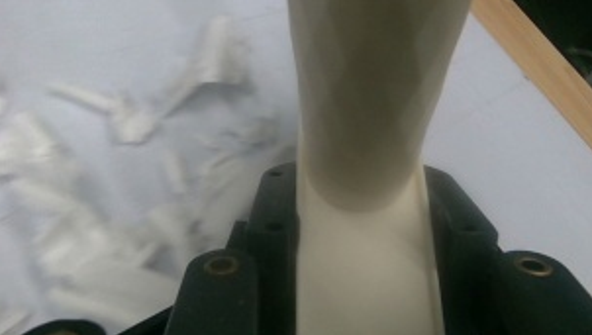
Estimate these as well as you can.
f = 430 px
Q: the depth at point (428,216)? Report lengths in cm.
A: 8.9 cm
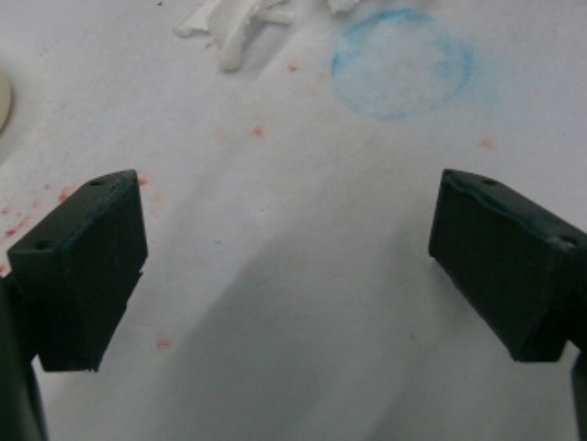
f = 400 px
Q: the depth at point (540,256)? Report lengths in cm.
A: 6.8 cm
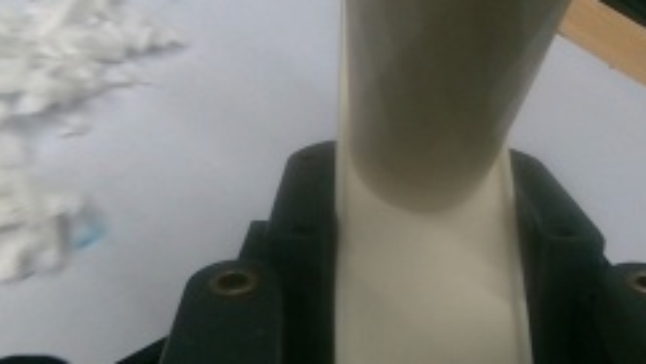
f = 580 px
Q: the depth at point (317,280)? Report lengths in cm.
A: 7.9 cm
